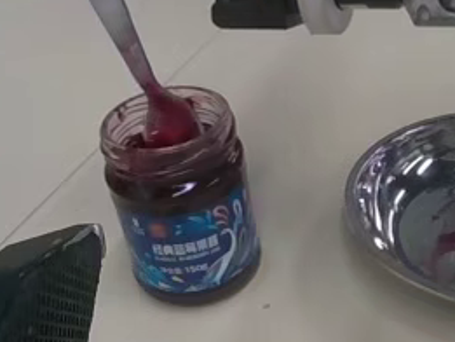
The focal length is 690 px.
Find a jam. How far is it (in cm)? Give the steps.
Pixel: (182, 198)
Edge pixels: (117, 210), (245, 183)
Apparent span = sqrt((245 - 117)^2 + (210 - 183)^2) = 131 px
Physical span ≈ 5.1 cm
Depth = focal length * physical span / apparent span = 690 * 5.1 / 131 = 26.9 cm
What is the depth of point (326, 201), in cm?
34.5
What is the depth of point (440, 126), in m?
0.35
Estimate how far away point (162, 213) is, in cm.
26.5
